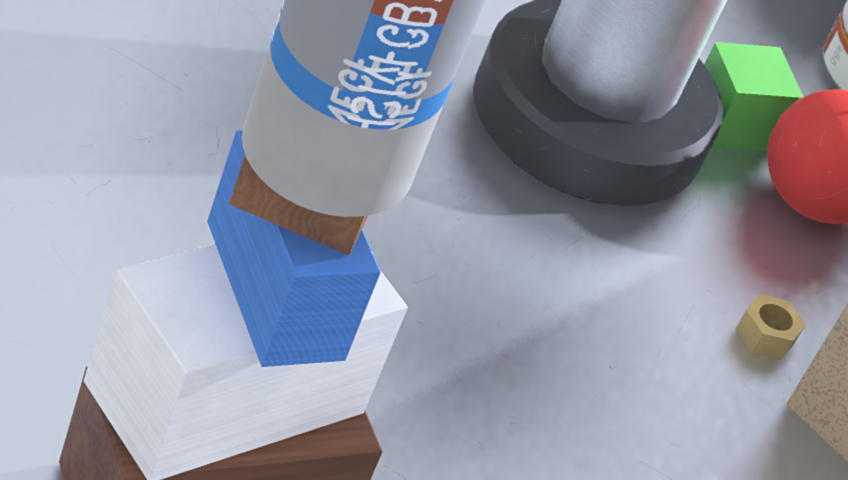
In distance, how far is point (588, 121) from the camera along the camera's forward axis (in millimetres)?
1087

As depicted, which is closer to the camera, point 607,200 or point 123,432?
point 123,432

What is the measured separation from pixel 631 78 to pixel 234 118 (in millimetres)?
186

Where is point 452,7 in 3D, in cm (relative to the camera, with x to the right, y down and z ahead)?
(0.9, -7.1, 70.2)

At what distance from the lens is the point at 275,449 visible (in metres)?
0.86

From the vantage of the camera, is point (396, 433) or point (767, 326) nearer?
point (396, 433)

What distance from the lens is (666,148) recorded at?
1089 millimetres

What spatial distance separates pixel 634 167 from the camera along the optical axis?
108.2 cm

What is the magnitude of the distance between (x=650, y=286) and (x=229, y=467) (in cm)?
29.3

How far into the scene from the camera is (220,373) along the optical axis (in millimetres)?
799

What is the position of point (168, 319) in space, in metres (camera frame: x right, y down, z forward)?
(-0.089, 0.028, 0.801)

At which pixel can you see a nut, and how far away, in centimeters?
(774, 318), 107.2 centimeters

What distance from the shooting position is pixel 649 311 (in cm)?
105.9

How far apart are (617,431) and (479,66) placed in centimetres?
22.1

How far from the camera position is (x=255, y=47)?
110.9 cm

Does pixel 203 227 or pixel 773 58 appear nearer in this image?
pixel 203 227

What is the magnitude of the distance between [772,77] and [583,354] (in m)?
0.21

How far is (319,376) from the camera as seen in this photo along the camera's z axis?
84.1 centimetres
